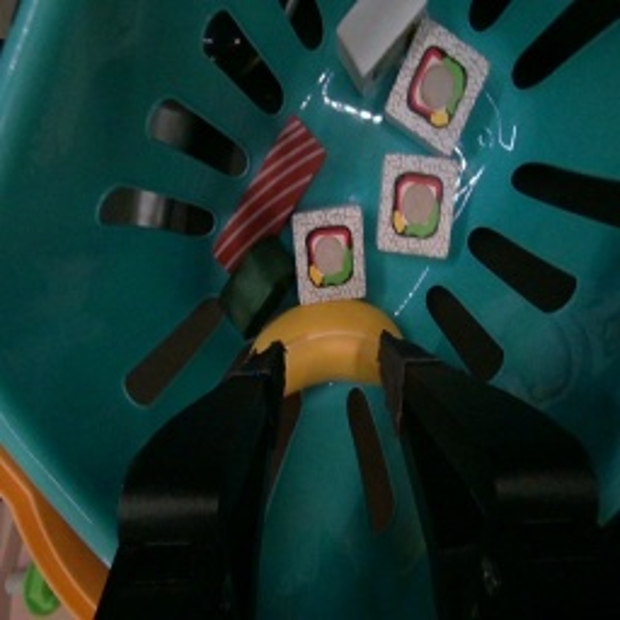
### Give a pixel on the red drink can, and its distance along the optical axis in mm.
This image doesn't seem to have a red drink can in it.

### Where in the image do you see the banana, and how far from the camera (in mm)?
(330, 337), 195 mm

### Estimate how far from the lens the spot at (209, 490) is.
71 mm.

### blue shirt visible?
No.

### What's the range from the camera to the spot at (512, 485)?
71 mm.

